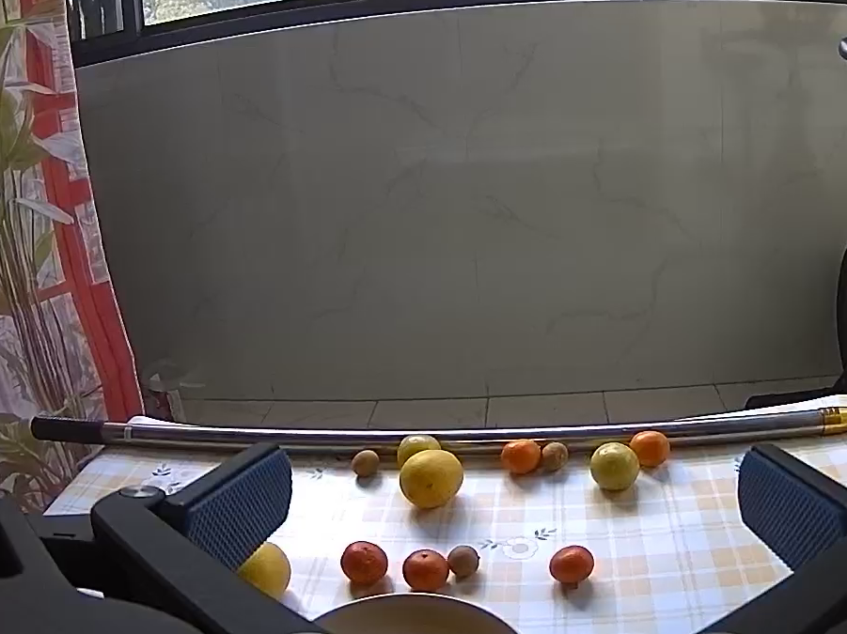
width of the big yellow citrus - 60mm
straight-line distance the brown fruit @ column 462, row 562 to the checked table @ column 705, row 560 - 204mm
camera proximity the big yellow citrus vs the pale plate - The pale plate
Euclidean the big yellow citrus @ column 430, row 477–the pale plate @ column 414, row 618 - 159mm
